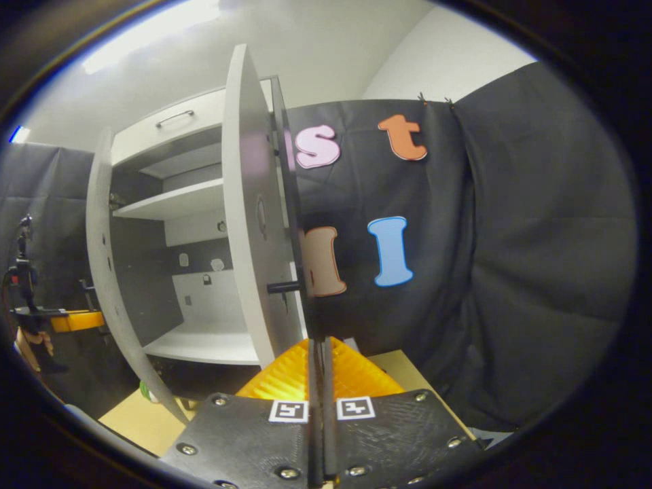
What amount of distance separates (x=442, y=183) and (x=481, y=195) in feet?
0.69

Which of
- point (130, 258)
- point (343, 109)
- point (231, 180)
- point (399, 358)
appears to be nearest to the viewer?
point (231, 180)

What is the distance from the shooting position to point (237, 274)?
0.507 ft

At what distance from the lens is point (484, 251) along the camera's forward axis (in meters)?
0.81

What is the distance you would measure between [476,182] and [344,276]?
82.2cm

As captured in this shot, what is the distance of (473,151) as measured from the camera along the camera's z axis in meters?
0.80

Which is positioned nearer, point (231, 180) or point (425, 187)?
point (231, 180)

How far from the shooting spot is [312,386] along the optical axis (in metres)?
0.08

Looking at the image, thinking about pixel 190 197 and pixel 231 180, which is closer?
pixel 231 180

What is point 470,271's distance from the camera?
2.893 ft

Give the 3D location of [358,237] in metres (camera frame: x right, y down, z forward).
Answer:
(0.137, -0.034, 0.912)

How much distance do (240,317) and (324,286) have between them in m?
0.38

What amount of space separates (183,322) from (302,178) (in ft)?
2.87

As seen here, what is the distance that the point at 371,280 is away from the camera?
90.7 centimetres

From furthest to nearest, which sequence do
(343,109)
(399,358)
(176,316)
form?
(343,109) → (399,358) → (176,316)

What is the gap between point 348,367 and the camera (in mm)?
101

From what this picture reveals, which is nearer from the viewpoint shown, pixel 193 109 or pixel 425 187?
pixel 193 109

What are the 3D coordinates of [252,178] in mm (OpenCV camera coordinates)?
(-70, -72, 193)

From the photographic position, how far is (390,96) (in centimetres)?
111.3

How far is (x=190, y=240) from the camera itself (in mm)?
710

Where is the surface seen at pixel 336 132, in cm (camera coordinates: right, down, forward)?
(5.9, -62.3, 94.0)

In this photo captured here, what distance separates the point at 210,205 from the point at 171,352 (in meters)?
0.56

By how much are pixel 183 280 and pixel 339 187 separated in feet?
2.59
